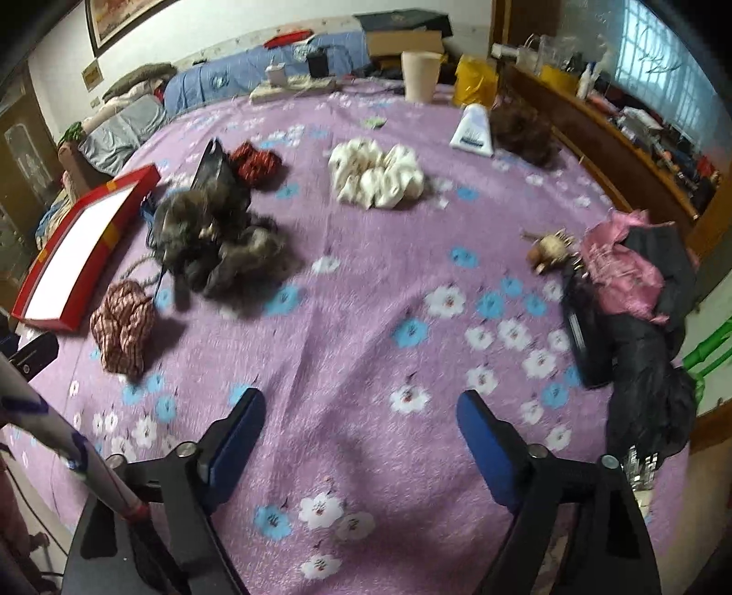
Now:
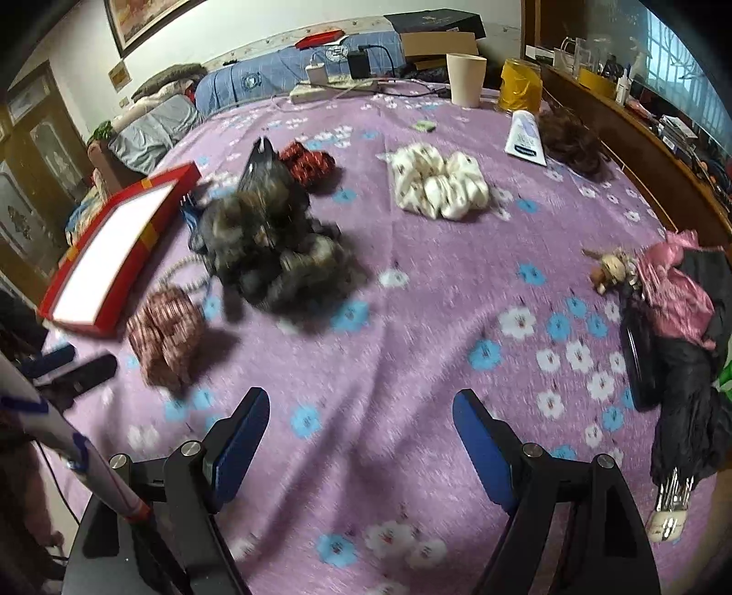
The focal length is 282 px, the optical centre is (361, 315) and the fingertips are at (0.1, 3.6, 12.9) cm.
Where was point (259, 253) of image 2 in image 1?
[202, 246]
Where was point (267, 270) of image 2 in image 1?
[208, 260]
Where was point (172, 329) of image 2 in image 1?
[128, 320]
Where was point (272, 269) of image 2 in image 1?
[213, 259]
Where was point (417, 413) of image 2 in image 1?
[342, 388]
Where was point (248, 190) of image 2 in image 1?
[195, 189]
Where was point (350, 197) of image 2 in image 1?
[292, 193]
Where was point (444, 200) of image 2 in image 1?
[377, 191]
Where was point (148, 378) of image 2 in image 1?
[107, 366]
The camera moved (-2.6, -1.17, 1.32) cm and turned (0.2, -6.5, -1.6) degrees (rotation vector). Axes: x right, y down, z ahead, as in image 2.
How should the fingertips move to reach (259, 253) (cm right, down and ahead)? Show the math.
Same point in image 1: (202, 246)
Lens distortion: too large to triangulate
Depth ~ 16.9 cm
Right of the camera ~ -6.5 cm
Down from the camera ~ -4.0 cm
Offset = (right, down, depth) - fingertips = (-6.5, -4.0, 16.9) - (0.1, 3.6, 12.9) = (-6.6, -7.6, 4.0) cm
Between the fingers? no
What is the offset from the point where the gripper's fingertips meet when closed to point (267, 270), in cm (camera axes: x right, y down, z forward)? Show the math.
Same point in image 1: (208, 260)
Lens distortion: too large to triangulate
Depth ~ 17.0 cm
Right of the camera ~ -6.0 cm
Down from the camera ~ -2.9 cm
Offset = (right, down, depth) - fingertips = (-6.0, -2.9, 17.0) - (0.1, 3.6, 12.9) = (-6.1, -6.5, 4.1) cm
Between the fingers? no
